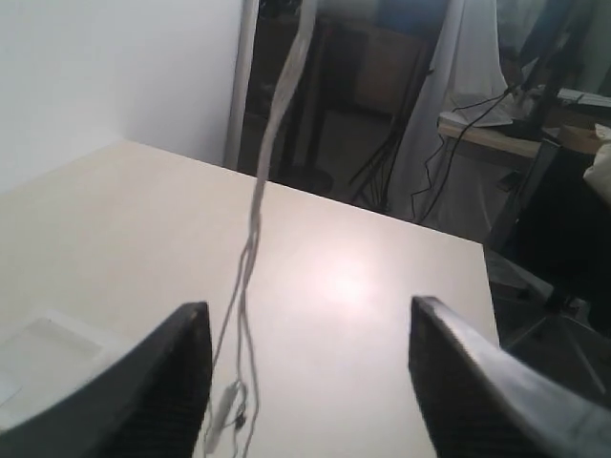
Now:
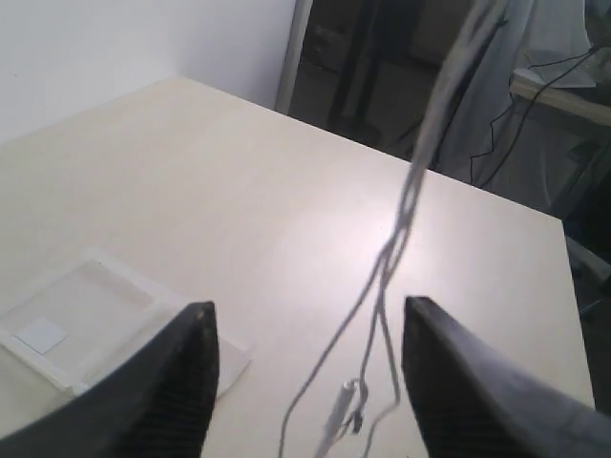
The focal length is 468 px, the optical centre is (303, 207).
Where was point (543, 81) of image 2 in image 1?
[467, 121]
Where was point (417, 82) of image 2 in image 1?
[362, 128]
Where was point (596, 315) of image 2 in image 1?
[545, 333]
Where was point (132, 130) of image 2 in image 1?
[79, 194]
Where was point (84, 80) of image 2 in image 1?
[31, 151]
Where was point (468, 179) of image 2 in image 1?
[410, 216]
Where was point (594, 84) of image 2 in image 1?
[511, 121]
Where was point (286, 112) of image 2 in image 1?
[235, 167]
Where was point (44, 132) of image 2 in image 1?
out of view
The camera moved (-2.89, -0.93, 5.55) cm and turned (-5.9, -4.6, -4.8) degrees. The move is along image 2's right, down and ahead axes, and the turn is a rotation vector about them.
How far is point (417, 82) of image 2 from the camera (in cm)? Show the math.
Match in image 1: (362, 128)
Lens distortion: small
With the camera's turn undone = (362, 128) rotated by (5.9, 4.6, 4.8) degrees = (411, 83)
Disparity in x = 411 - 417 = -6 px, too small to triangulate
Depth by eye ≈ 331.9 cm
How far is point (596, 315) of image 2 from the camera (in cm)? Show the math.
Match in image 1: (545, 333)
Lens distortion: small
With the camera's turn undone = (545, 333) rotated by (5.9, 4.6, 4.8) degrees = (578, 309)
Disparity in x = 578 - 596 = -18 px
Pixels from centre = 578 - 303 = 275 px
Depth = (focal length × move right - pixels from centre × move ahead) / disparity = (468 × (-2.89) - 275 × 5.55) / (-18) = (-1352.52 - 1526.25) / (-18) = -2878.77 / (-18) = 159.9 cm
